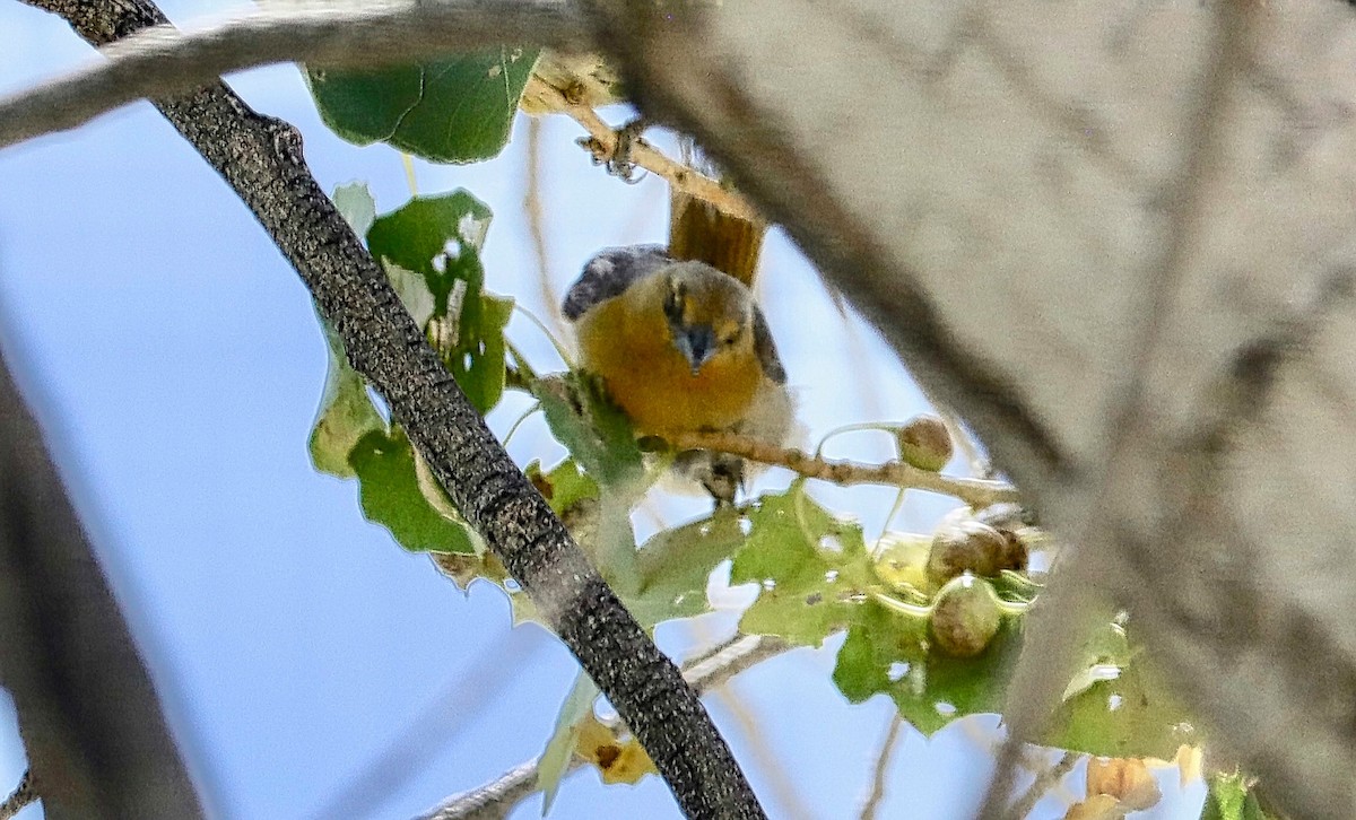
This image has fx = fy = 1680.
For this image, determine the depth of point (1135, 264). I need it in centimetres. Roughly is fine. Format: JSON
=> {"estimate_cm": 27}
Could you work out the distance between the brown seed pod at (965, 550) and the thin twig at (849, 470)? I need it in centimetres. Roughly is fine. Format: JSON
=> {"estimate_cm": 4}
Calculate the distance from the green leaf at (339, 375) to point (425, 513). I need it in centimetres. Roughly is fine. Format: JSON
=> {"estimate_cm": 4}
How far is point (1319, 342) from point (1135, 264)? I need it in centimetres. Roughly is fine. Format: JSON
=> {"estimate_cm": 3}
What's the distance from my viewpoint to the green leaf at (339, 375)? I need it in centimetres. Roughly is fine. Format: JSON
=> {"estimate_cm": 44}
From the camera, how far is point (1319, 342)? I need it in centimetres. Roughly is fine. Format: JSON
=> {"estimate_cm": 26}
how far away is the brown seed pod at (965, 550) from the camera in this shot
I need it in centimetres. Roughly is fine. Format: JSON
=> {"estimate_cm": 43}
